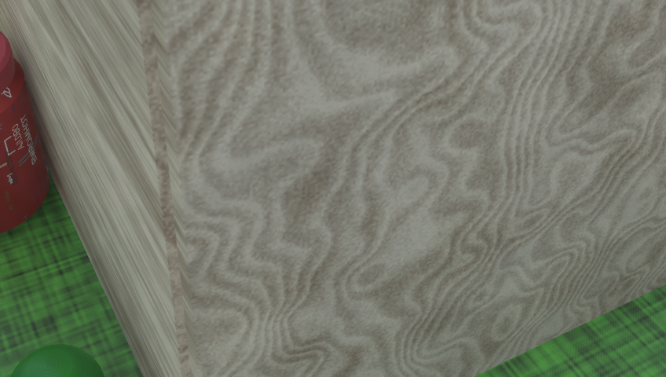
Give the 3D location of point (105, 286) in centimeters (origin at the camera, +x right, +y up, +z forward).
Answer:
(-11.8, -5.1, 43.5)

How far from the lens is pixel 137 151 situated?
253 millimetres

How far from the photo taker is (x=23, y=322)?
430 millimetres

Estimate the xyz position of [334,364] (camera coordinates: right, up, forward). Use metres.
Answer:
(0.000, -0.072, 0.342)

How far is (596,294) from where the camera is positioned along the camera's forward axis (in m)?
0.433

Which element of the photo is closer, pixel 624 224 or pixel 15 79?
pixel 624 224

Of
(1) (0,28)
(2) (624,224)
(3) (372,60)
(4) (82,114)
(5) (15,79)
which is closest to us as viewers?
(3) (372,60)

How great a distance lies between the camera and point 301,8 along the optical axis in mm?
215

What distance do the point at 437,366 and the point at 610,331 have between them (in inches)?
4.49

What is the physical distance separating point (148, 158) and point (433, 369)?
20.3cm

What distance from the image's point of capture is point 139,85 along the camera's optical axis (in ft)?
0.736

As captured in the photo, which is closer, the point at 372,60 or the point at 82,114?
the point at 372,60

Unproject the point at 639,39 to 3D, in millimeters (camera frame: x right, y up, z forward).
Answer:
(111, 54, 302)

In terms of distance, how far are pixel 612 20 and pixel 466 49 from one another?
0.063 metres

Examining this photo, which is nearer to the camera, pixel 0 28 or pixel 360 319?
pixel 360 319

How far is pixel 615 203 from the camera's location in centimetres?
37.7

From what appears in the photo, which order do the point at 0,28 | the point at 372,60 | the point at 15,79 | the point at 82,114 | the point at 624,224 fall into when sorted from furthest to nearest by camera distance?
1. the point at 0,28
2. the point at 15,79
3. the point at 624,224
4. the point at 82,114
5. the point at 372,60

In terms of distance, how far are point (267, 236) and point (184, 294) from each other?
3.4cm

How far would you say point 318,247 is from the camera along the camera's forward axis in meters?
0.285

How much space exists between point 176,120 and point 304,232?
0.073m

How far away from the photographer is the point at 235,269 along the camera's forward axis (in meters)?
0.270

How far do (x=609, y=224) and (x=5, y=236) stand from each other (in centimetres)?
32.4

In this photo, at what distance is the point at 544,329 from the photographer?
1.405ft
